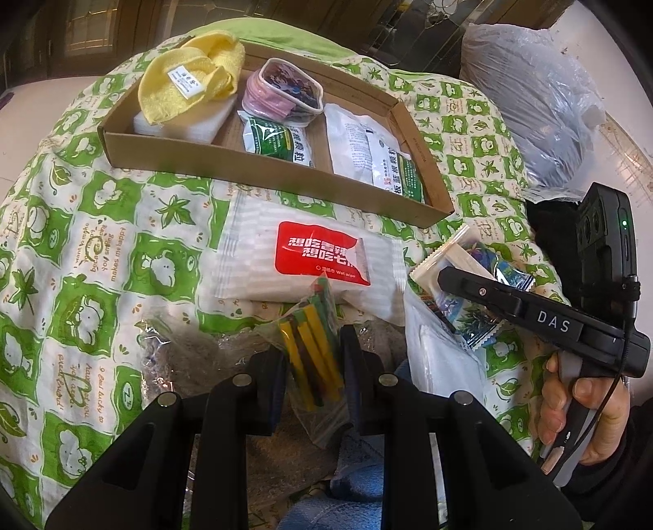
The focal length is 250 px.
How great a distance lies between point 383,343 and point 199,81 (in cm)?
23.2

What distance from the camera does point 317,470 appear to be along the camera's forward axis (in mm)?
102

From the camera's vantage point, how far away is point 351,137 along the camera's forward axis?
221mm

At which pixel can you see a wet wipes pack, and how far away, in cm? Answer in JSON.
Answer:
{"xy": [310, 257], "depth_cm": 15.1}

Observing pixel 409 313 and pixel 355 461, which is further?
pixel 409 313

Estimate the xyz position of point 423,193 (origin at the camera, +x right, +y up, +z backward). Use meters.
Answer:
(0.122, 0.081, -0.252)

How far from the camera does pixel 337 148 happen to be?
0.710 ft

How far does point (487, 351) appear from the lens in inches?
6.91

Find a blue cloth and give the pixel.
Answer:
[359, 485]

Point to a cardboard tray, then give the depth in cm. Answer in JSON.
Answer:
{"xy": [253, 175], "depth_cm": 16.1}

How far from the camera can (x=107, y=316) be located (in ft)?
0.313

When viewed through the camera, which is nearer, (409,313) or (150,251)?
(150,251)

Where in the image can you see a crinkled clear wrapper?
[179, 346]

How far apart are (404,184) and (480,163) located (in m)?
0.185

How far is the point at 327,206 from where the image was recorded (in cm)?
19.4

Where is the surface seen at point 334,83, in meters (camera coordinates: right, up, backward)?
(0.026, 0.244, -0.267)

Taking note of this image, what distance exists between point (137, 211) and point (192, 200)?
0.038 m

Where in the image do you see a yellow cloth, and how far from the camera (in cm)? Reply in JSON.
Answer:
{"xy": [192, 77], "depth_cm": 12.1}

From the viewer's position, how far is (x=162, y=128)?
0.443ft

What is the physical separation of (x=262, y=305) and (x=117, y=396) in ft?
0.324

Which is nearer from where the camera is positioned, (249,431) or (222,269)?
(249,431)

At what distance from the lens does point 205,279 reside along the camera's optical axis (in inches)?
5.35

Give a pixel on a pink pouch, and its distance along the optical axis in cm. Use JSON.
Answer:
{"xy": [281, 89], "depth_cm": 17.8}
